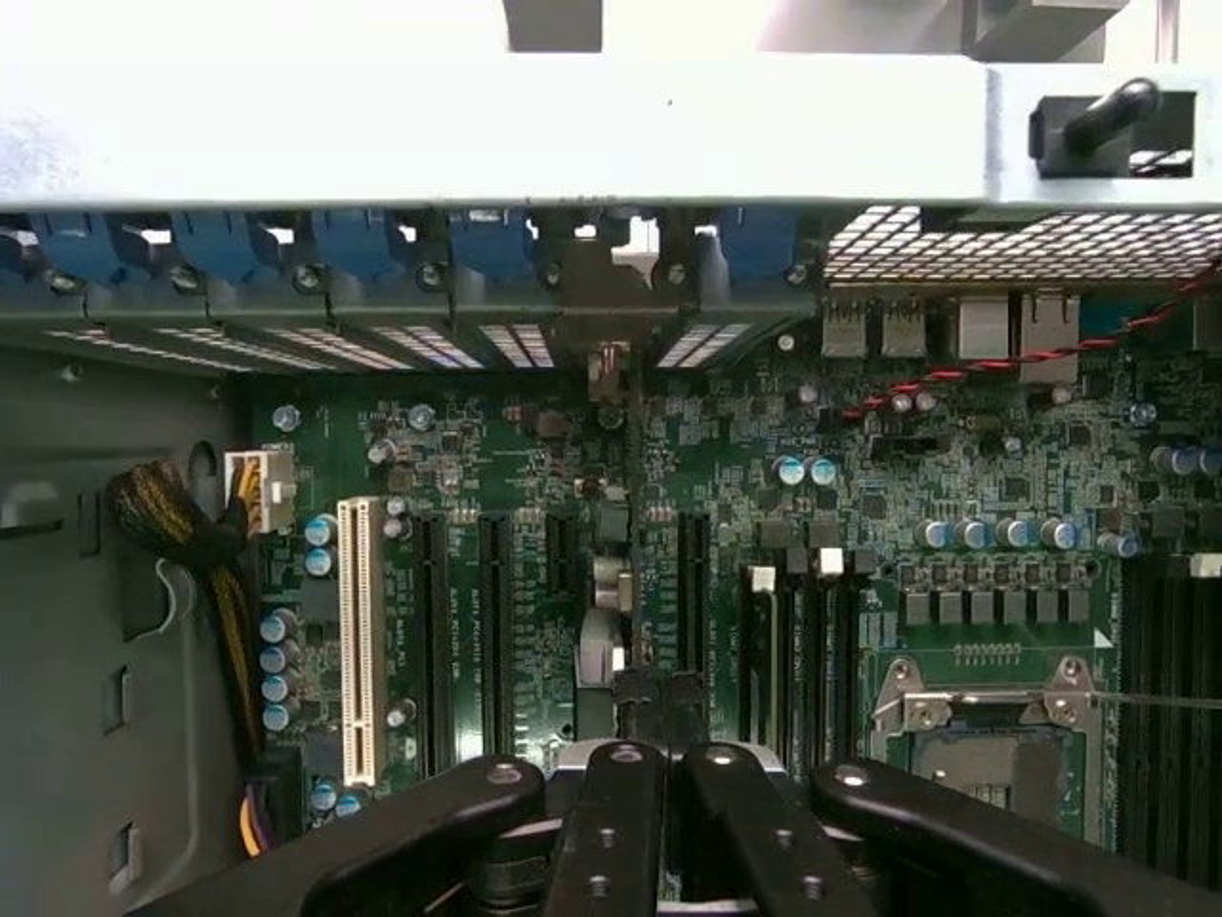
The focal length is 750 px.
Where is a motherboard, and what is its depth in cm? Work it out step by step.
Pixel: (881, 574)
Edge pixels: (261, 562), (1122, 587)
Span in pixels = √((1122 − 261)² + (587 − 562)²) = 861 px
Real span ≈ 27.4 cm
Depth = focal length × real span / span in pixels = 750 × 27.4 / 861 = 23.9 cm
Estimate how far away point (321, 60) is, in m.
0.081
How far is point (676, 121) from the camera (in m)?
0.084
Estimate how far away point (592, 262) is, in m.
0.125
